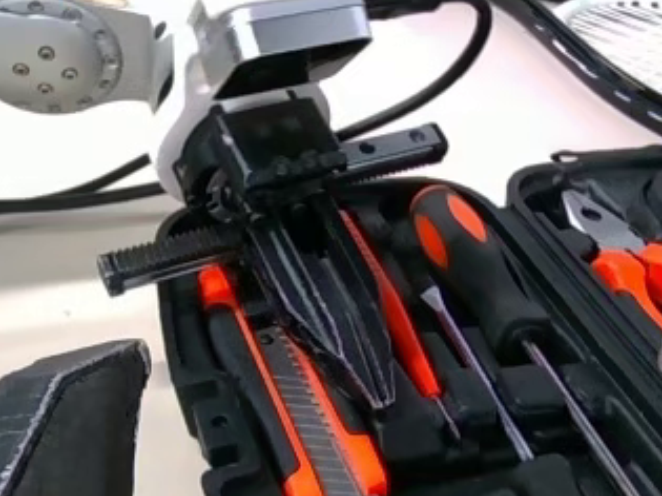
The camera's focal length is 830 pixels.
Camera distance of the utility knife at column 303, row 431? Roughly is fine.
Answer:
24 cm
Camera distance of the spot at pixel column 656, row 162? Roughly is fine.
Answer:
39 cm
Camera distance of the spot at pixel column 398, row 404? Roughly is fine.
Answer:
25 cm
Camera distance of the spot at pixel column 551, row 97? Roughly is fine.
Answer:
53 cm
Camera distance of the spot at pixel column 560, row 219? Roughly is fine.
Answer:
35 cm
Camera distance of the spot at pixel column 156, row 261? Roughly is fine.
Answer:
27 cm
